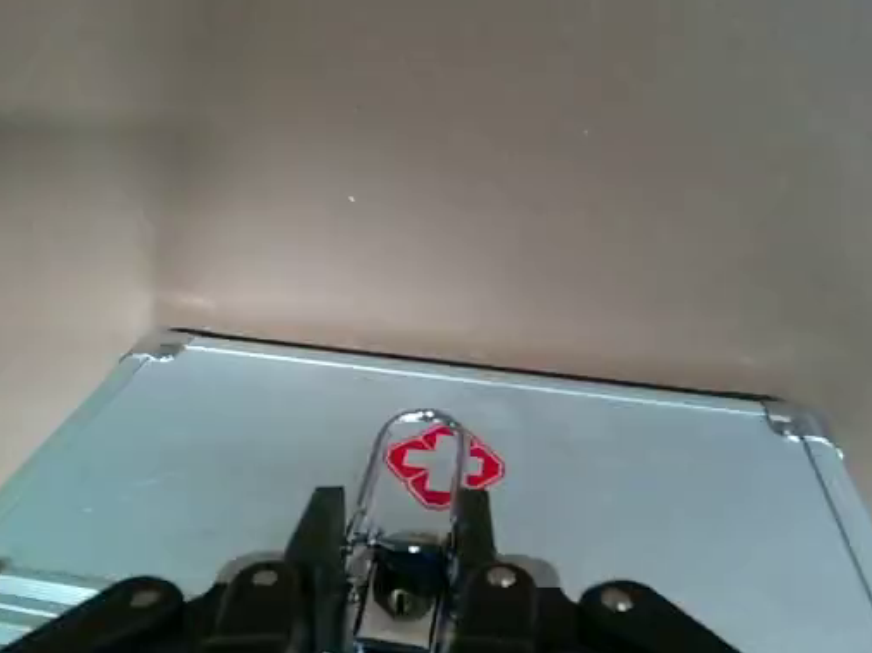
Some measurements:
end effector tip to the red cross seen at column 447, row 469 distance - 38 mm
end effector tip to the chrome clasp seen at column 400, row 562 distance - 12 mm
